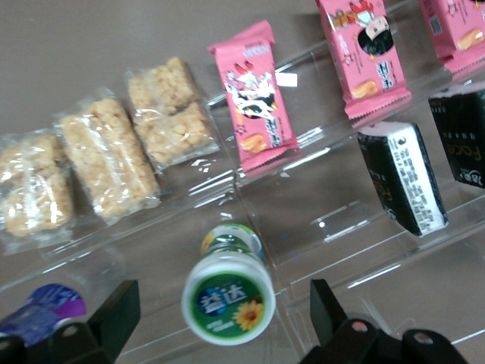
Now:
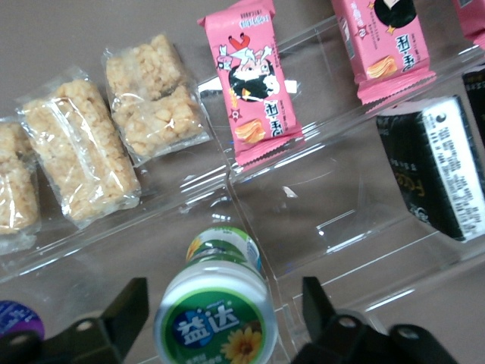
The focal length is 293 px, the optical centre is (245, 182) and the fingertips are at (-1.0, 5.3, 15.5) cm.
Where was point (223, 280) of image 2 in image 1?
[234, 266]
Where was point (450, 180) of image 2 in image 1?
[410, 189]
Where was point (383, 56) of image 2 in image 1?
[365, 79]
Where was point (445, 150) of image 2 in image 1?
[406, 166]
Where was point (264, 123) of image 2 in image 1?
[265, 136]
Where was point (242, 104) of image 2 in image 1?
[246, 120]
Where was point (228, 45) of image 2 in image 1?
[234, 71]
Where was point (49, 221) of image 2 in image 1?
[81, 218]
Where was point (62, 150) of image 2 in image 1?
[93, 158]
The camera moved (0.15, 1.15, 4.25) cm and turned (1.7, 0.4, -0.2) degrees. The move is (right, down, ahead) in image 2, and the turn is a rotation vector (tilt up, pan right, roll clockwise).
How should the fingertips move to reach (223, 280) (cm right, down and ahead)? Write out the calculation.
Match in image 1: (234, 266)
Lens distortion: small
Corrected for the turn = (234, 266) rotated by (-1.7, -0.4, 0.2) degrees = (232, 275)
Shift in x = 232 - 223 = 9 px, too small to triangulate
Estimated depth ≈ 12.5 cm
Right of the camera = (x - centre x) * depth / focal length = (223 - 245) * 12.5 / 293 = -0.9 cm
Down from the camera = (y - centre y) * depth / focal length = (280 - 182) * 12.5 / 293 = 4.2 cm
Offset = (right, down, depth) - fingertips = (-0.9, 4.2, 12.5) - (-1.0, 5.3, 15.5) = (0.1, -1.1, -3.0) cm
Between the fingers? maybe
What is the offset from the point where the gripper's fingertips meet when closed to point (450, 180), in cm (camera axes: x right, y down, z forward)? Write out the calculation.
Match in image 1: (410, 189)
Lens distortion: small
Corrected for the turn = (410, 189) rotated by (-1.7, -0.4, 0.2) degrees = (407, 198)
Shift in x = 407 - 450 = -43 px
Pixels from centre = 407 - 245 = 162 px
Depth = (focal length * move right - pixels from centre * move ahead) / shift = (293 * 0.15 - 162 * 4.25) / (-43) = (43.95 - 688.5) / (-43) = -644.55 / (-43) = 15.0 cm
Right of the camera = (x - centre x) * depth / focal length = (450 - 245) * 15.0 / 293 = 10.5 cm
Down from the camera = (y - centre y) * depth / focal length = (180 - 182) * 15.0 / 293 = -0.1 cm
Offset = (right, down, depth) - fingertips = (10.5, -0.1, 15.0) - (-1.0, 5.3, 15.5) = (11.5, -5.4, -0.5) cm
Between the fingers? no
